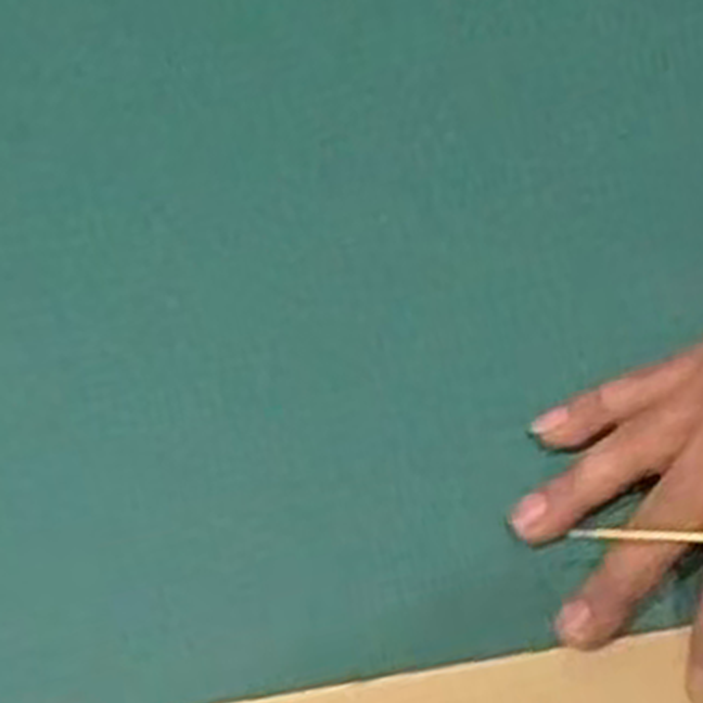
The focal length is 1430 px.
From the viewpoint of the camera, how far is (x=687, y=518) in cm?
45.8

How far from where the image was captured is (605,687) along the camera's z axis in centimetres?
47.1

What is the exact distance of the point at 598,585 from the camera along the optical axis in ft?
1.52

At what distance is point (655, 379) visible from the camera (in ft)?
1.58

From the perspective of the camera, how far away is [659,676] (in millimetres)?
470

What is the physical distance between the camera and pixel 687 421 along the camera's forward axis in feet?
1.52

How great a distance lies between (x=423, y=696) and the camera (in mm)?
474

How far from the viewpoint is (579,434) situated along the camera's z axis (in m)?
0.49

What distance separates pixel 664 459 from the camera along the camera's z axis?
0.47m
